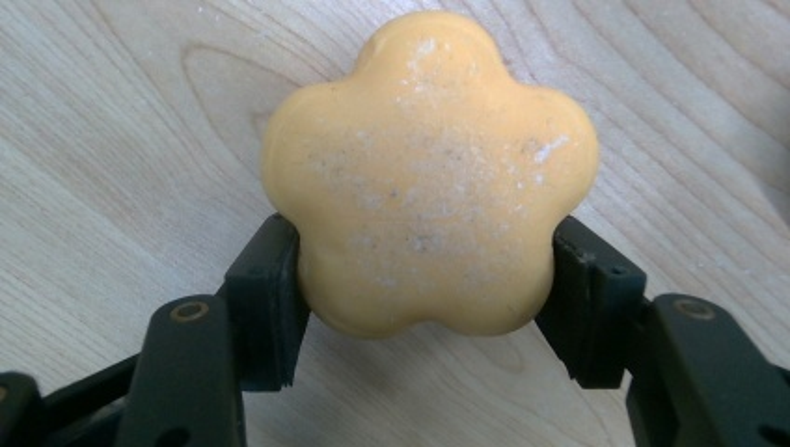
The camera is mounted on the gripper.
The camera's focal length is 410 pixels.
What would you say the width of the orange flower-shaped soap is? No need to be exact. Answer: Probably around 60 millimeters.
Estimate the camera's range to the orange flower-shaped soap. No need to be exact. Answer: Close to 69 millimeters.
